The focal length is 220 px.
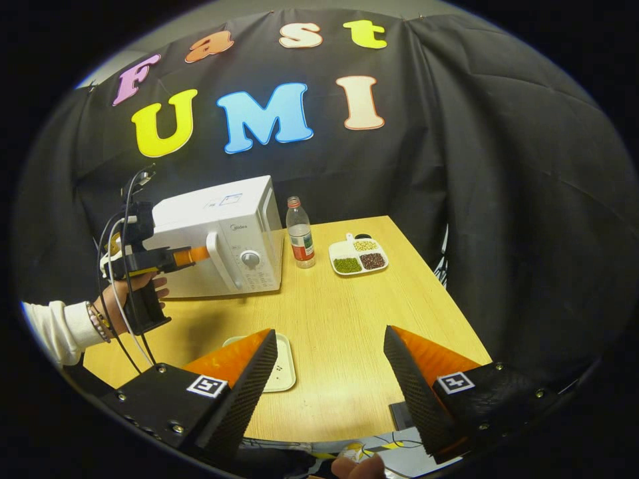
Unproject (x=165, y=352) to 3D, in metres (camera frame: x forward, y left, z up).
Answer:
(0.354, 0.395, -0.317)

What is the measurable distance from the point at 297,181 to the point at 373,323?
1.941 ft

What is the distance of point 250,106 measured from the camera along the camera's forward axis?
23.16 inches

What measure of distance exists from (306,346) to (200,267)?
0.322m

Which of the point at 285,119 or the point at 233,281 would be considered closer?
the point at 233,281

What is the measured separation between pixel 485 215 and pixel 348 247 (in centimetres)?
49.4

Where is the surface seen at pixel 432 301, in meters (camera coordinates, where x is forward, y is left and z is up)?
(0.432, -0.268, -0.166)

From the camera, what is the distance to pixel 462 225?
0.640 metres

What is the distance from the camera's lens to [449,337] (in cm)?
33.7

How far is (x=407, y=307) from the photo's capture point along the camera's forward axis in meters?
0.436

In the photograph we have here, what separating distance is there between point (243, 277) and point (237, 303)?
0.093 metres

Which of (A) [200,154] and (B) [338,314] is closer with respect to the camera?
(B) [338,314]

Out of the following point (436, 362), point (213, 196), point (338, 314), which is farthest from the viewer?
point (213, 196)

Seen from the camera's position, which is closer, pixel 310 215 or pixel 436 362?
pixel 436 362

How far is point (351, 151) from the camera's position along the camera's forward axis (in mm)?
715

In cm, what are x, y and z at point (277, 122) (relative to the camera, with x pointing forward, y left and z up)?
(63.6, 15.1, 46.8)

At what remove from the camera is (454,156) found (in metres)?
0.608

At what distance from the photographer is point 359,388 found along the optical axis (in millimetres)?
286

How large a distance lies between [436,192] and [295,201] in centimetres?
59.5

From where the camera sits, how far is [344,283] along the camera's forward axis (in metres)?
0.536

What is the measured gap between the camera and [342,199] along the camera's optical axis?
0.803 metres

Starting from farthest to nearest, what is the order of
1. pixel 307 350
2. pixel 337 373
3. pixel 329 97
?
pixel 329 97 → pixel 307 350 → pixel 337 373

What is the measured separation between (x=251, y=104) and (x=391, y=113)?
523 mm
